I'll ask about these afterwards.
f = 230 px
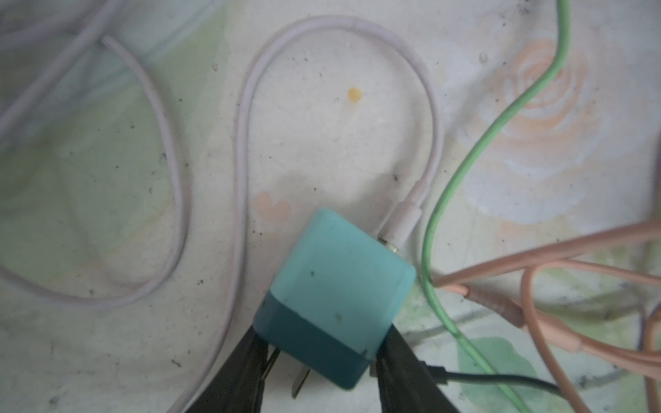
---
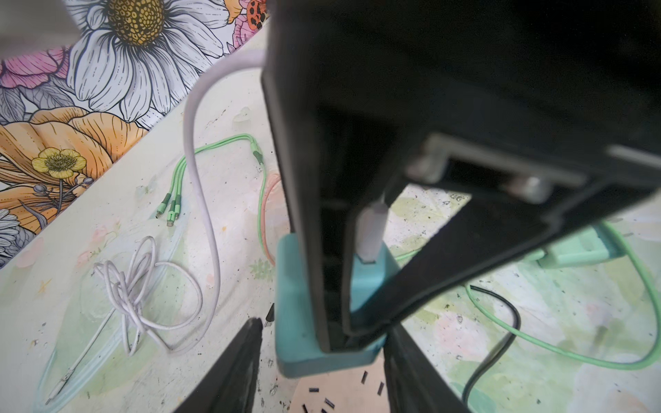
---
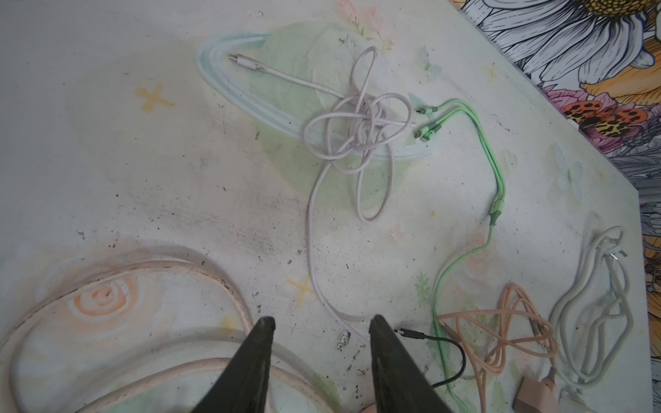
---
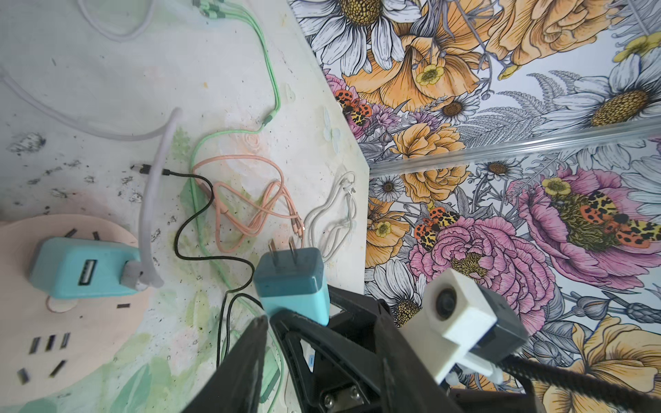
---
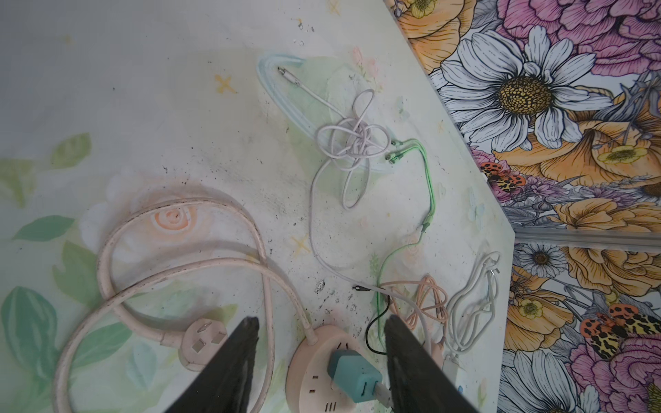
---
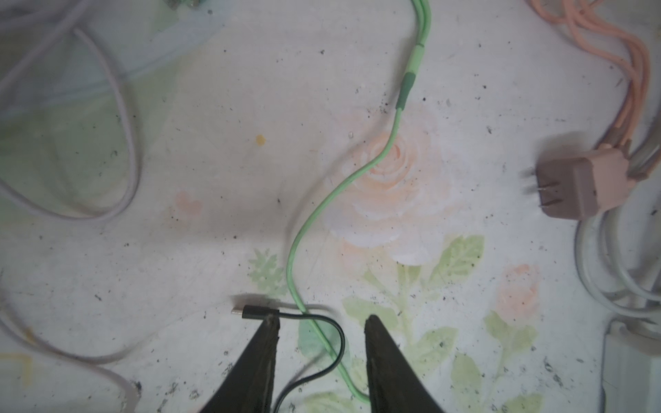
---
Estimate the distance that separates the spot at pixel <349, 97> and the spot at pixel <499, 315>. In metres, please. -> Around 0.198 meters.
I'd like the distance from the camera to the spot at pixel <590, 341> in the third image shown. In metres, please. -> It's about 0.358 meters away.
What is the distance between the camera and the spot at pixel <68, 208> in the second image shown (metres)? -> It's 0.422 meters away.
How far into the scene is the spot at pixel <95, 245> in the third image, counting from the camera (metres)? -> 0.152 meters.
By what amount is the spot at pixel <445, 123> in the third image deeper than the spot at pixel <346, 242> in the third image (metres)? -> The gap is 0.086 meters.
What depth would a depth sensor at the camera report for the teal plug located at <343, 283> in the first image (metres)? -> Somewhere near 0.074 meters.
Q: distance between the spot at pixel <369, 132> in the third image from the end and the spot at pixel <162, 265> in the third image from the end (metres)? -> Best guess: 0.737 meters.
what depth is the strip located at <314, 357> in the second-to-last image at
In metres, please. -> Around 0.256 meters.
